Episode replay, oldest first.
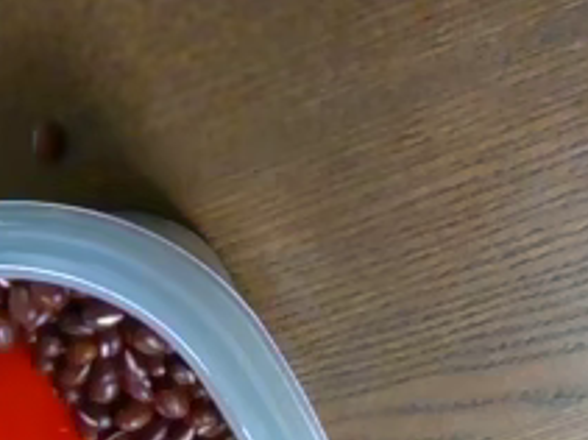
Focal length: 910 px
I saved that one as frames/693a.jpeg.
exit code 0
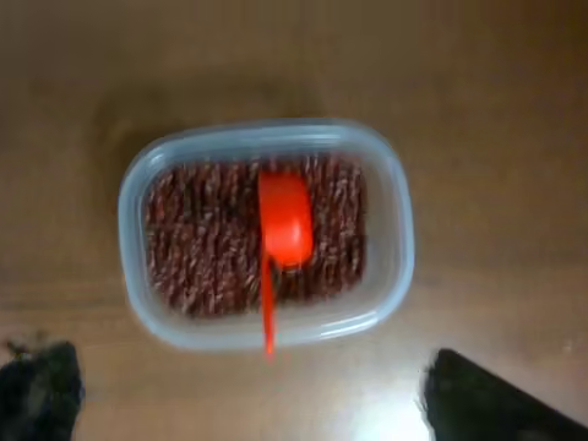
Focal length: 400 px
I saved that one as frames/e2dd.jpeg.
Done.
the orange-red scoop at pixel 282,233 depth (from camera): 22.7 centimetres.
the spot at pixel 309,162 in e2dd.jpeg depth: 24.7 centimetres.
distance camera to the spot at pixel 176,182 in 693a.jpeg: 21.6 centimetres.
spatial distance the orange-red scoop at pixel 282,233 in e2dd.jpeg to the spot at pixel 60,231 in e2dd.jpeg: 16.2 centimetres.
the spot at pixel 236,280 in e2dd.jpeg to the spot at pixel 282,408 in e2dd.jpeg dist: 11.8 centimetres.
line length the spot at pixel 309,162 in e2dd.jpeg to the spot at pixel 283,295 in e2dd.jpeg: 8.3 centimetres.
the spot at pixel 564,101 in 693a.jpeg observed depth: 20.1 centimetres.
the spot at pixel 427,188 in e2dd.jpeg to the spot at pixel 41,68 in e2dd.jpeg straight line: 29.5 centimetres.
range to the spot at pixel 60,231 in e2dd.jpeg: 26.6 centimetres.
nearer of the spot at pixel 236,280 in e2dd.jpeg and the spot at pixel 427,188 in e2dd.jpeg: The spot at pixel 236,280 in e2dd.jpeg.
